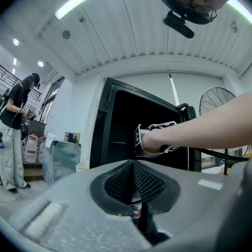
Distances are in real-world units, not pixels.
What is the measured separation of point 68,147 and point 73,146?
103 millimetres

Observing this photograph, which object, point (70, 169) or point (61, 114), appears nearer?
point (70, 169)

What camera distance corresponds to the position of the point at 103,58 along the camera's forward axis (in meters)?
1.528

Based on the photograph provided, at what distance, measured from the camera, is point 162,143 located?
0.594 ft

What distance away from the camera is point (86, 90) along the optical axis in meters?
1.700

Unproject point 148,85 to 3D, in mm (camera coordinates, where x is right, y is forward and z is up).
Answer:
(482, 1484, 910)

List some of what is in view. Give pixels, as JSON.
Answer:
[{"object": "person", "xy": [14, 132]}]

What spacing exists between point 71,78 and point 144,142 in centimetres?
294.6

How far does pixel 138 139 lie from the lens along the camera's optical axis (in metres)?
0.207

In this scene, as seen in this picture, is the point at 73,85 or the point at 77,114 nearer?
the point at 77,114

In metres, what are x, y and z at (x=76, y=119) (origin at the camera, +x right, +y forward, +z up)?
(-1.131, 1.511, 0.135)

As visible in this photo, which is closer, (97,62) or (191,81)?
(191,81)

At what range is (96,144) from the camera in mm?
142

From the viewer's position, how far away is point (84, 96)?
164.5 centimetres

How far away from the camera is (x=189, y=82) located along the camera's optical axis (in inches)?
48.29

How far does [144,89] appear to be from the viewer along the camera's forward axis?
1.476m

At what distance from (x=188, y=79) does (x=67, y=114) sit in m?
3.165

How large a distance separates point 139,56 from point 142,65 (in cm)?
28.7
